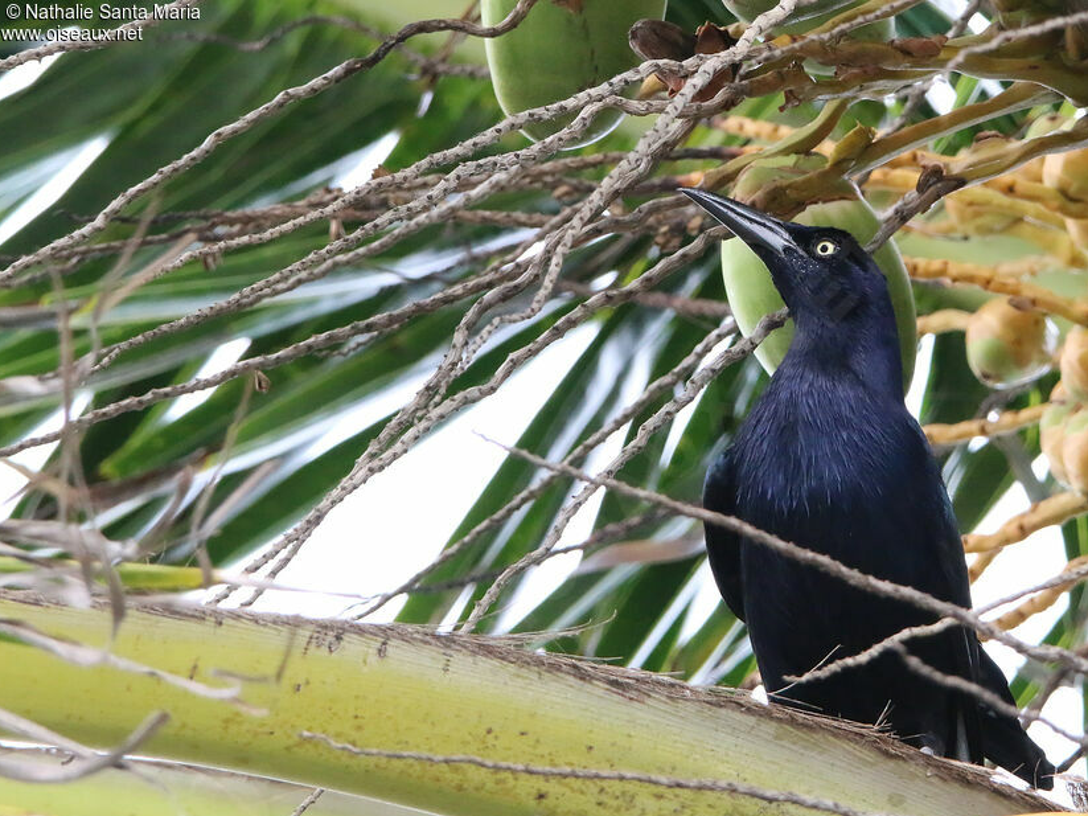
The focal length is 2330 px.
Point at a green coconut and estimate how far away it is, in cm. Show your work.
Pixel: (830, 214)
Endpoints: (735, 195), (914, 326)
Apparent size = sqrt((914 - 735)**2 + (326 - 195)**2) = 222 px
Real size ~ 8.4 cm
Distance = focal length * real size / apparent size = 2330 * 8.4 / 222 = 88.2 cm
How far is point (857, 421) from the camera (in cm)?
108.7
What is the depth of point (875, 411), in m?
1.093
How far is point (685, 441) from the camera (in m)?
1.154
